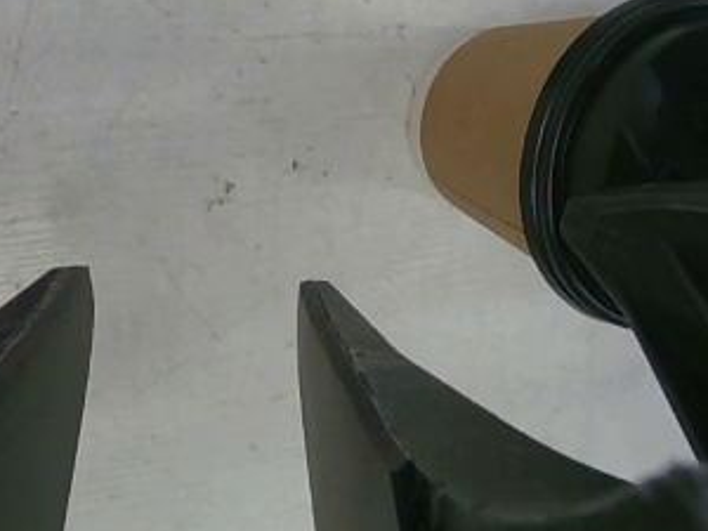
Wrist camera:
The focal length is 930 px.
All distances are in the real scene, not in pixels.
The spot at pixel column 515, row 194 and the spot at pixel column 456, row 81 sit about 64 mm from each other.
Looking at the spot at pixel column 515, row 194 and the spot at pixel column 525, row 265, what sits nearer the lens is the spot at pixel column 515, row 194.
From where the picture was taken, the spot at pixel column 522, row 105 is about 252 mm away.
From where the picture was taken, the spot at pixel column 456, row 81 is about 299 mm away.
The distance from the camera to the spot at pixel column 362, row 433 is 87 mm.
Going straight from the spot at pixel column 362, row 433 to the spot at pixel column 41, row 230 covers 212 mm.
